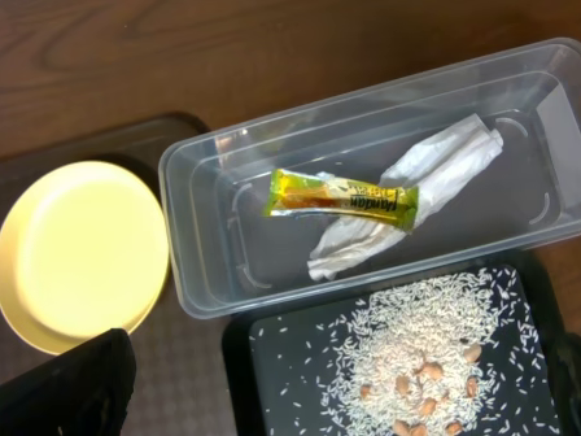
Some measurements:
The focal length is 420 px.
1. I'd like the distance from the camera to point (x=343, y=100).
30 centimetres
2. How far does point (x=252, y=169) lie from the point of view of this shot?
39 centimetres
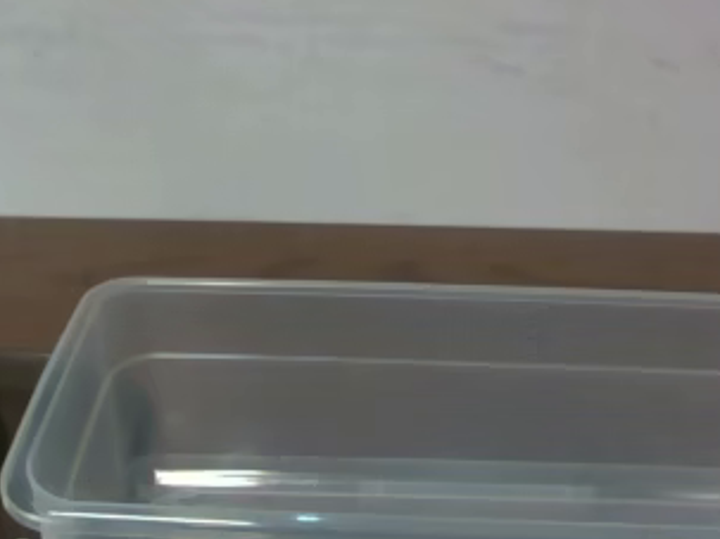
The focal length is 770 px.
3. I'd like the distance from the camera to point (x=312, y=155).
60 centimetres
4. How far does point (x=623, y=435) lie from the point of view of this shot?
35 centimetres
